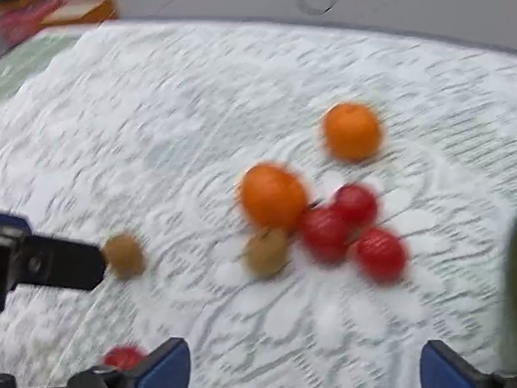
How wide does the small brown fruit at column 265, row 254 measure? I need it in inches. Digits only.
1.0
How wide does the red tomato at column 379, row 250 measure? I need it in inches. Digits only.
1.2
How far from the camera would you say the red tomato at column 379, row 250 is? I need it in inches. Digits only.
10.6
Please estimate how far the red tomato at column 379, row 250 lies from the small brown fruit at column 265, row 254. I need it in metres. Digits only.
0.065
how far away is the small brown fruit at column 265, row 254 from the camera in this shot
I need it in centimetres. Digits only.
27.6
